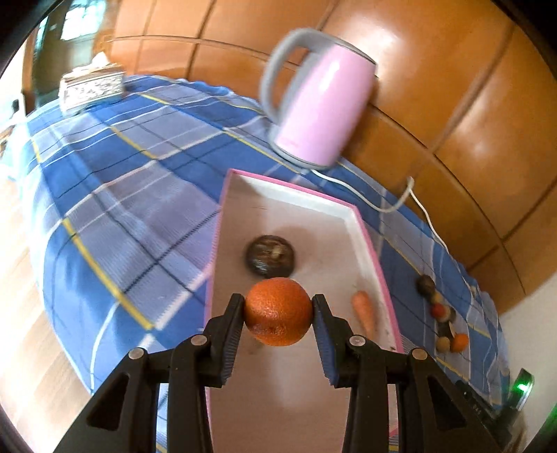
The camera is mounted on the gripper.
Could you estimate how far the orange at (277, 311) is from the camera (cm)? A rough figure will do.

9 centimeters.

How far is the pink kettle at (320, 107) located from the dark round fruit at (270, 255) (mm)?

255 millimeters.

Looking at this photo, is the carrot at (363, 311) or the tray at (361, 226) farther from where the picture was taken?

The tray.

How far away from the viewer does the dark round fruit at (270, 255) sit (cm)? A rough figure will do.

19 centimeters.

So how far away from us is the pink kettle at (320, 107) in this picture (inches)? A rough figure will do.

11 inches.

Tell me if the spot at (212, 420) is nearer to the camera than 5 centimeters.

No.

